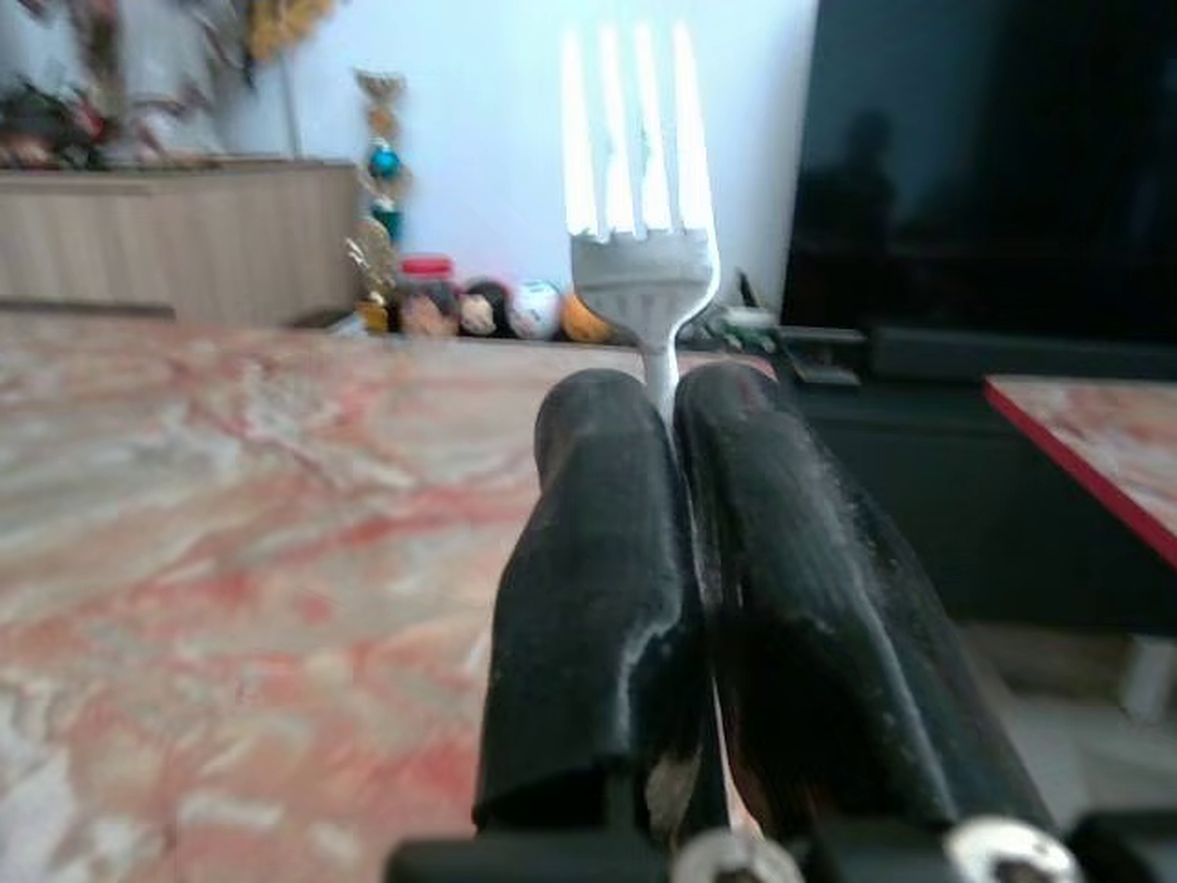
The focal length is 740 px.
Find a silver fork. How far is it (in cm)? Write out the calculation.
Position in the image: (635, 151)
Endpoints: (568, 230), (712, 215)
Size in pixels = sqrt((712 - 568)^2 + (230 - 215)^2) = 145 px
Actual size: about 2.3 cm
Distance from the camera = focal length * actual size / size in pixels = 740 * 2.3 / 145 = 11.7 cm
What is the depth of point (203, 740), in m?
0.288
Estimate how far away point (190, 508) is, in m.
0.464
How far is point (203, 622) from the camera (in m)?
0.357
